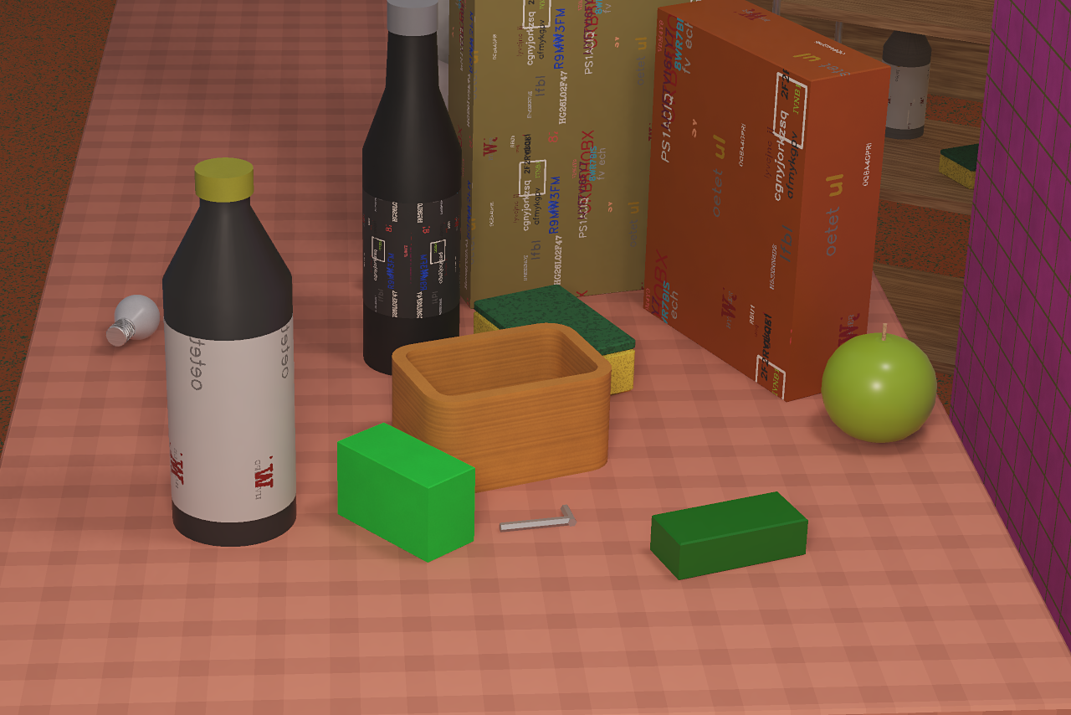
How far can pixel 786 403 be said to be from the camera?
4.862 ft

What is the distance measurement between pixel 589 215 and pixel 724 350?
0.138m

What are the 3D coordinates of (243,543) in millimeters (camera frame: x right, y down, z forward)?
(-156, 100, 1307)

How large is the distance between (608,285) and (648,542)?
33.4cm

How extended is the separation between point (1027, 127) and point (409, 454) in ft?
4.044

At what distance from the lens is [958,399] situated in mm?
2652

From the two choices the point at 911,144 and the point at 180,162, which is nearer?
the point at 180,162

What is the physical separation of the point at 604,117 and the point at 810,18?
2.854m

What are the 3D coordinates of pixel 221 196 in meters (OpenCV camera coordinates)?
(-0.160, -0.082, 1.241)

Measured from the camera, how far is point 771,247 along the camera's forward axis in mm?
1462

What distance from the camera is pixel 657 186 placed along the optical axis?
1.558 m

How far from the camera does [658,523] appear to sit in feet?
4.260

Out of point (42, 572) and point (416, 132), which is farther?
point (416, 132)

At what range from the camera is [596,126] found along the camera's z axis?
1569 millimetres

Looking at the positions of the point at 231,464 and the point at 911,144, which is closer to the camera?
the point at 231,464

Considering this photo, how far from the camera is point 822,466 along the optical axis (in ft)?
4.619

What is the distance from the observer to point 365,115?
1.929m
